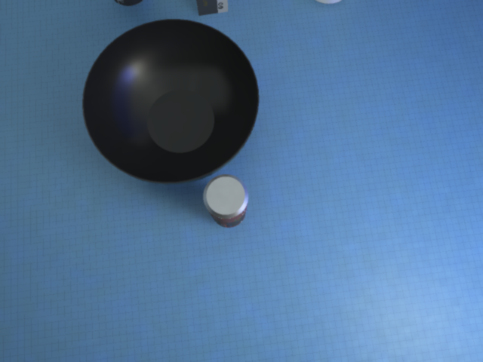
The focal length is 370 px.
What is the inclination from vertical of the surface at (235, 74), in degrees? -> 35
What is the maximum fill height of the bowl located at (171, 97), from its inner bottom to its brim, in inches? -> 3
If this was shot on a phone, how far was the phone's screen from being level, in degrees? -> 12
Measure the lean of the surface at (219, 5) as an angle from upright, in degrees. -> 0
